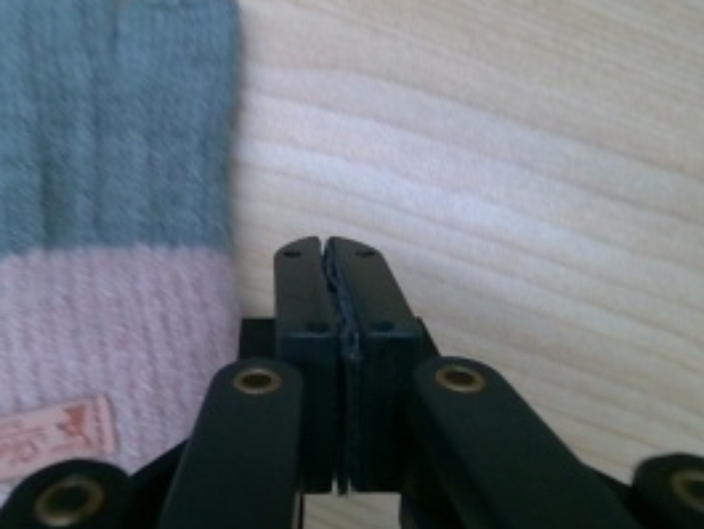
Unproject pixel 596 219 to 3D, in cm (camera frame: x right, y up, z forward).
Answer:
(5.7, 1.1, 14.4)

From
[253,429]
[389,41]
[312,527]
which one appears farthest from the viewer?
[389,41]

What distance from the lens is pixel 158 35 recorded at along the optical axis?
137mm

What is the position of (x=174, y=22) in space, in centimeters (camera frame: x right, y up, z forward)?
(-4.4, 6.1, 13.8)

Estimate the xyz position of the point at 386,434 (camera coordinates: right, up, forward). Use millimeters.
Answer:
(4, -22, 78)

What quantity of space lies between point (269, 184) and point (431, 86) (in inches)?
1.86

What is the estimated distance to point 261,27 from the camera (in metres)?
0.14

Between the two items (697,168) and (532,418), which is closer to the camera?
(532,418)

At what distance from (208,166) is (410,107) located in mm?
51

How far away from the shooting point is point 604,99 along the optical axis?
0.493ft

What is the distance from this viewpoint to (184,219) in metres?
0.13

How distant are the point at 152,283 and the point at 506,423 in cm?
8.7

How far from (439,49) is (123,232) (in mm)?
90

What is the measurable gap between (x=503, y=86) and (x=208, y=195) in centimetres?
7.7

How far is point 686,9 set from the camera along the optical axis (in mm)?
159

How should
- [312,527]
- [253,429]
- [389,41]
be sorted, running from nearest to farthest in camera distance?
[253,429] → [312,527] → [389,41]

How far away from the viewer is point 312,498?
125 mm

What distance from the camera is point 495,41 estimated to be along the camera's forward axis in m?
0.15

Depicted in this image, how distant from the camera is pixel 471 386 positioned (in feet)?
0.24

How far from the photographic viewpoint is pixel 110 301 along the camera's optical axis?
4.83 inches

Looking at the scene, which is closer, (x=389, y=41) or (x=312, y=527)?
(x=312, y=527)
